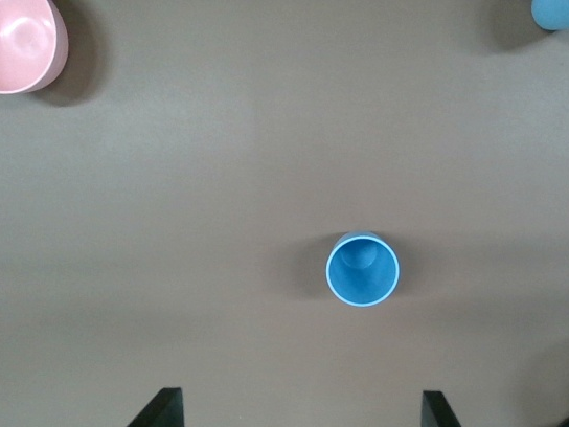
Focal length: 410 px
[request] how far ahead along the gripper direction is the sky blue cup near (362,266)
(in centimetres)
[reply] 38.0 cm
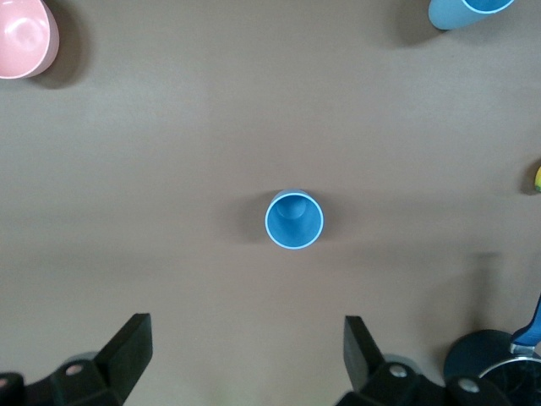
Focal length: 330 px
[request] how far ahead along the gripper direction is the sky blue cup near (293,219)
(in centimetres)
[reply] 38.4 cm
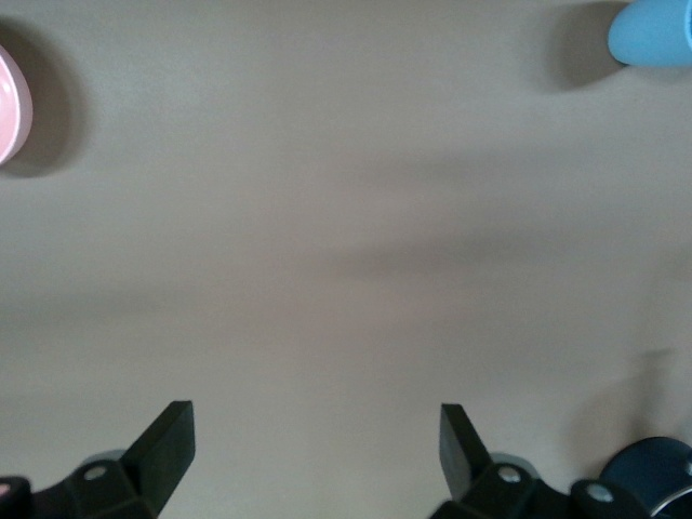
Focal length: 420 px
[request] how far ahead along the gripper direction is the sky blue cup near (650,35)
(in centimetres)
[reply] 22.8 cm
